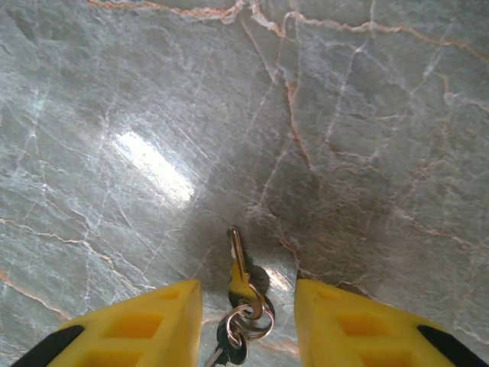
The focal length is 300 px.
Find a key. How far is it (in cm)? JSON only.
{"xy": [226, 353], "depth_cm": 9.8}
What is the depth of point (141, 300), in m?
0.075
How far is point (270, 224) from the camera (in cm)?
8.7
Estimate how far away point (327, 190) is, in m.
0.081
